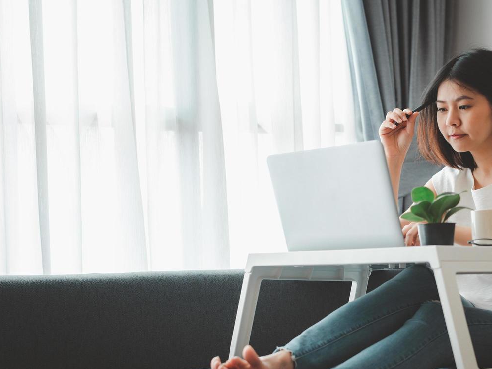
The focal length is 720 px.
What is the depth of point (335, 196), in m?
1.342
